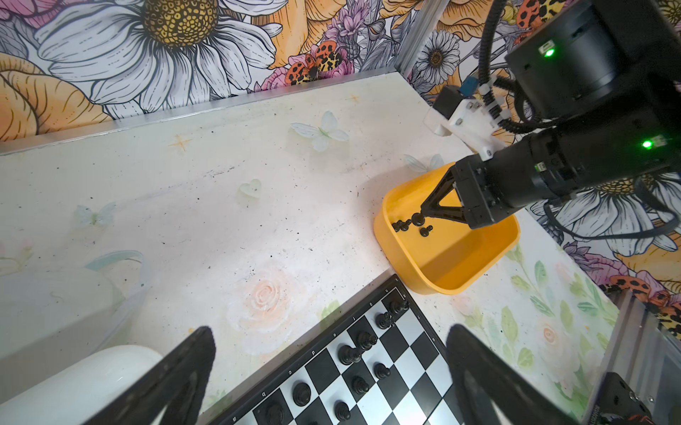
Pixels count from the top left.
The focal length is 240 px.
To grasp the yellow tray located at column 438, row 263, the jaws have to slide right.
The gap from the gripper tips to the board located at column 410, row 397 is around 27.5 centimeters.
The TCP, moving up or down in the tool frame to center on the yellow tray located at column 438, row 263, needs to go 17.8 centimeters down.
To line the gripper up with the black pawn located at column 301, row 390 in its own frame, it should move 3.1 centimeters to the left and 19.8 centimeters down.
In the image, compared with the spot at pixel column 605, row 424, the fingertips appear higher.
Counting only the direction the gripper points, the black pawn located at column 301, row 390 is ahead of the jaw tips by 8.7 centimeters.
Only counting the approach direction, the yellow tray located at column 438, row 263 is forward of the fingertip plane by 25.8 centimeters.
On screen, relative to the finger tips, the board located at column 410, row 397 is lower.
